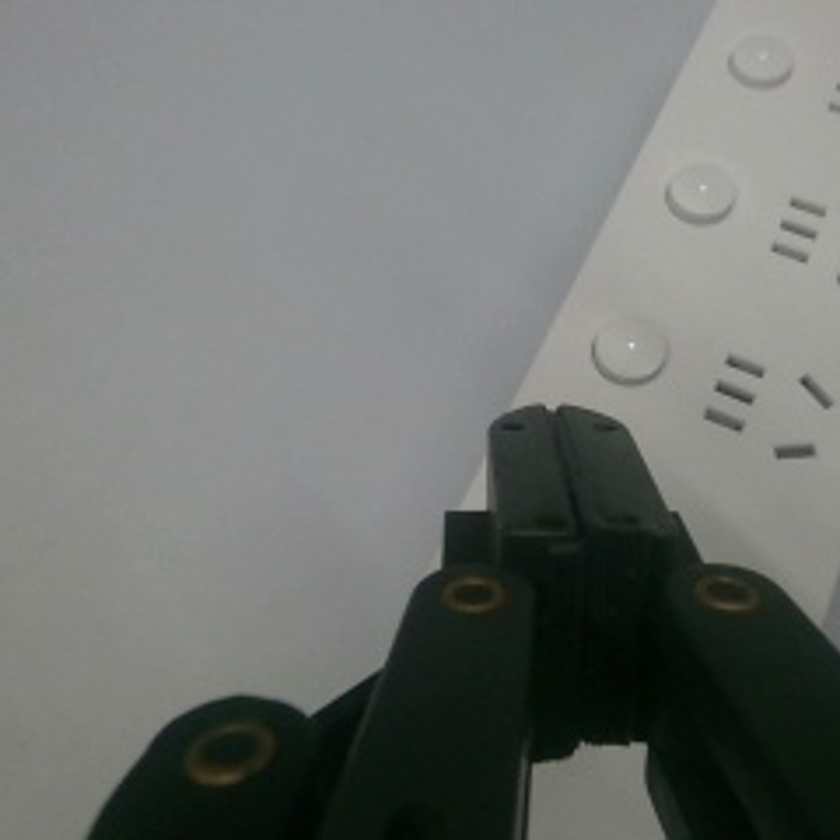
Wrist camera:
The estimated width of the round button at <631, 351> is 1.5 cm.
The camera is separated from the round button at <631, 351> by 15.3 cm.
